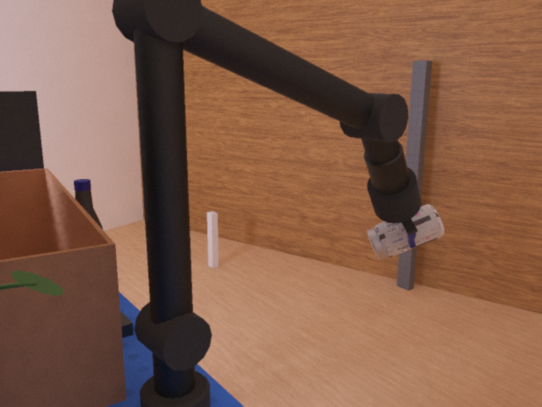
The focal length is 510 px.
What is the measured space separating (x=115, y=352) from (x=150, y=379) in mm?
58

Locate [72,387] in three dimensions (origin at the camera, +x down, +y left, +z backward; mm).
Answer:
(231, 250, -638)

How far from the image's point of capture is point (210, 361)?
222.9 cm

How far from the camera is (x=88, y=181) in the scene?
37.05 inches

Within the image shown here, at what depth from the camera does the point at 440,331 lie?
2511mm

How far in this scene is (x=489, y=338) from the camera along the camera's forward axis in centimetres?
244.1

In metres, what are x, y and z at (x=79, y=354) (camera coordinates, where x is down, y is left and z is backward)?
(0.189, 0.240, -0.633)

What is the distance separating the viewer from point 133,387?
2.325ft

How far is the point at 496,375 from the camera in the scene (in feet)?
7.03

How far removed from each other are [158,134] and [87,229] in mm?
272

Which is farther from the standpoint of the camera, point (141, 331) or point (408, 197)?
point (408, 197)

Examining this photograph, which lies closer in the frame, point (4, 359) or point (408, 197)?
point (4, 359)

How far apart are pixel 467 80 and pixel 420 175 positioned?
555 mm

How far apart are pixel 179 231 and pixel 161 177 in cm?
6.7

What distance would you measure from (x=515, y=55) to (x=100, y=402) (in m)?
2.57

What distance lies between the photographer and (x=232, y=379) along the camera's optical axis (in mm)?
2100

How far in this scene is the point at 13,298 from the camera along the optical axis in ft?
1.90

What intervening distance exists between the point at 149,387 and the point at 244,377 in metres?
1.54

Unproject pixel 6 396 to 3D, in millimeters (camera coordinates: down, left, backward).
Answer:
(228, 313, -599)

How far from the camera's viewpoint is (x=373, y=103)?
705 millimetres
